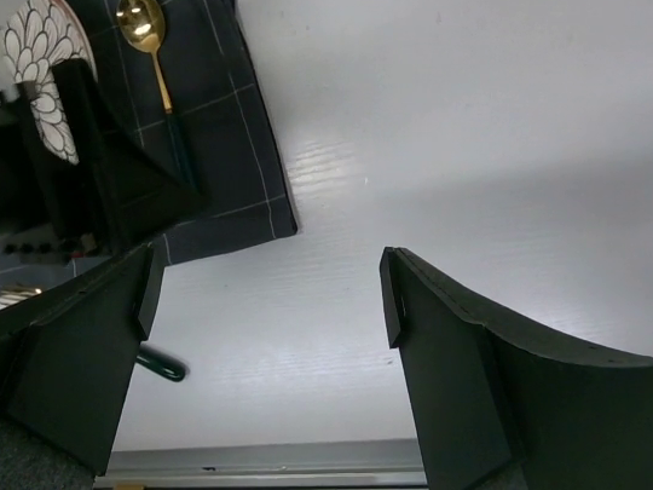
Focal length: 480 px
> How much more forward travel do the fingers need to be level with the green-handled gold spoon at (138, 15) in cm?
27.0 centimeters
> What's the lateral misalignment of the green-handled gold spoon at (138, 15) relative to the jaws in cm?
Left 11.5 centimeters
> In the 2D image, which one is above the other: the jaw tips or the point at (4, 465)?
The jaw tips
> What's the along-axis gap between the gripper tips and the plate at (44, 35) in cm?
28.4 centimeters
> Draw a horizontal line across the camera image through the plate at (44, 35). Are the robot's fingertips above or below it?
Below
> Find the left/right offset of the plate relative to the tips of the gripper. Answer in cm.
Left 20.6 centimeters
